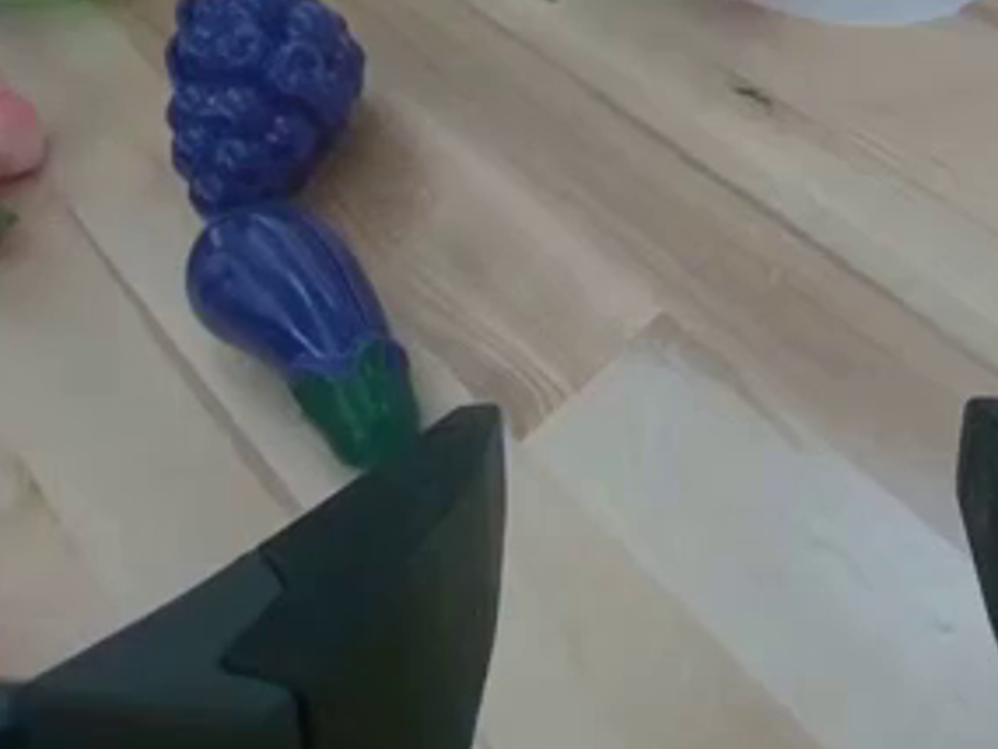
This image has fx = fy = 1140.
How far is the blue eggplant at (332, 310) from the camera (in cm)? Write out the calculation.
Actual size ≈ 2.6 cm
Endpoints: (278, 366), (364, 278)
Size in pixels = √((364 − 278)² + (366 − 278)²) = 123 px
Distance from the camera = focal length × actual size / size in pixels = 1140 × 2.6 / 123 = 24.1 cm
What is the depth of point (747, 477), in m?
0.23
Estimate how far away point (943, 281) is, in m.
0.25
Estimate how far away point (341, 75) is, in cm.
29.2
